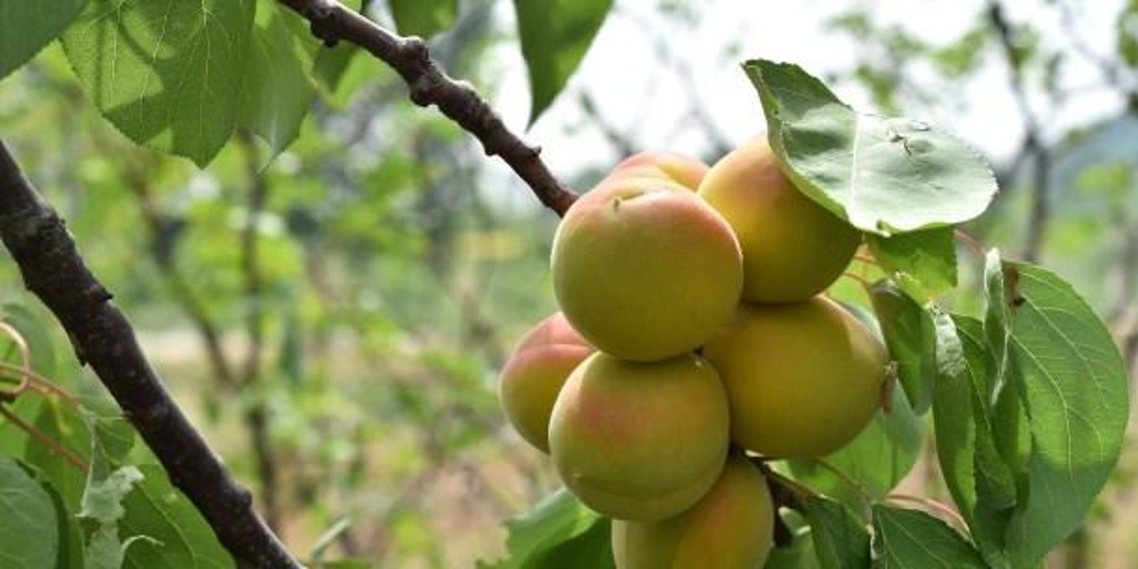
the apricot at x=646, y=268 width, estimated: 0.05 m
